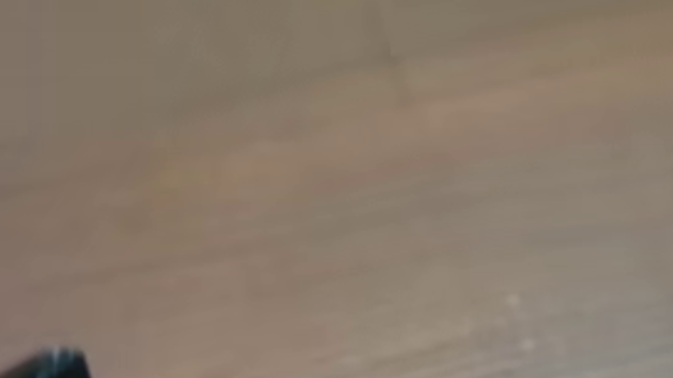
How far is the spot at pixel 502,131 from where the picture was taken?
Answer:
55.3 cm
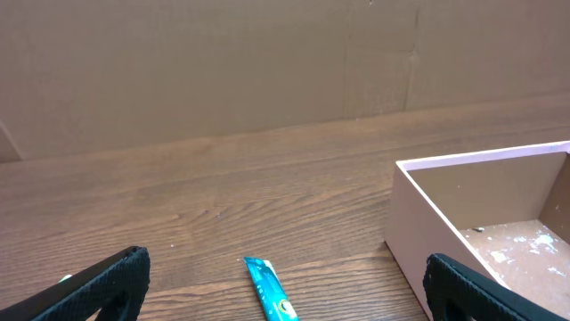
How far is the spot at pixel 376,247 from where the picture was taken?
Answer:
31.7 cm
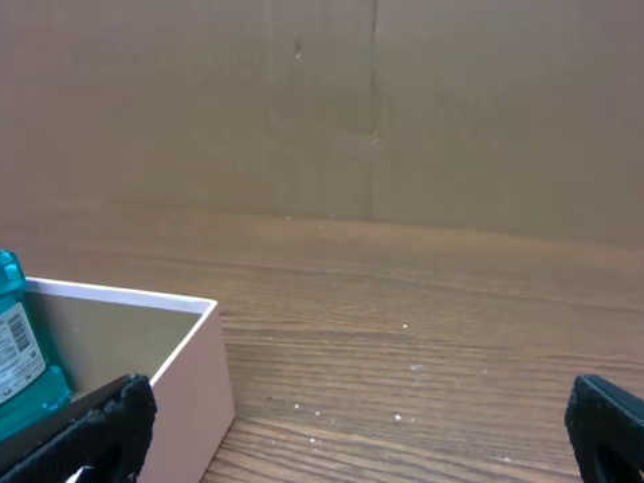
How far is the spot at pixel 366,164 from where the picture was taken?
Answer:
59.4 cm
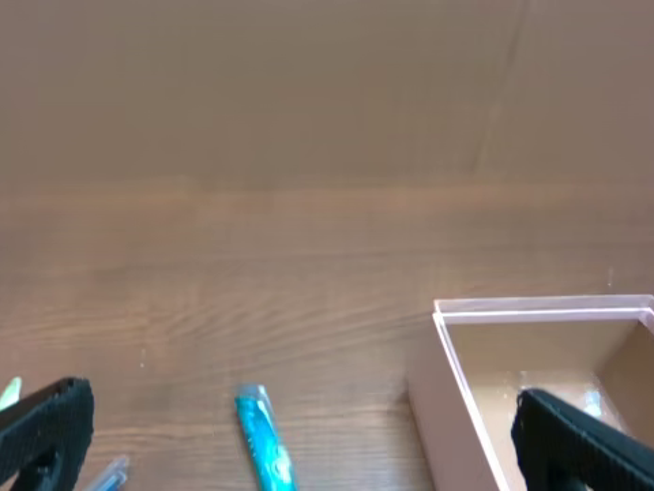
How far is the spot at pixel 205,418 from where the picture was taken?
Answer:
36.7 cm
